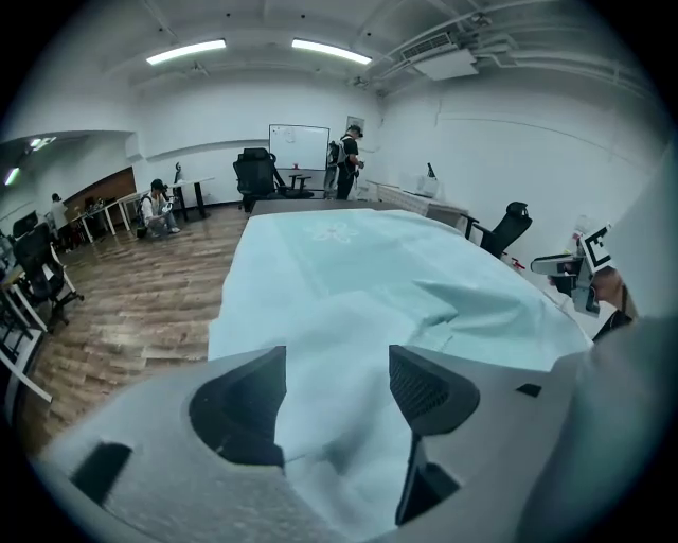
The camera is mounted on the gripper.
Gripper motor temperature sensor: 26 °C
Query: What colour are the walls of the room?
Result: White
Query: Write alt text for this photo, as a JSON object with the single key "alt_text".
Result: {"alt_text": "Fisheye view from a gripper over a cloth-covered table in an office with a wooden floor, with people and a whiteboard in the background."}
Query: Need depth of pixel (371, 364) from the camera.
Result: Approximately 0.5 feet.
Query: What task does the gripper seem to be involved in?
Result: Handling or spreading a cloth on a table
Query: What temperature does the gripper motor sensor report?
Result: 26 °C
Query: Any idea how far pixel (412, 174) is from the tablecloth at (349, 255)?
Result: Best guess: 6.7 feet.
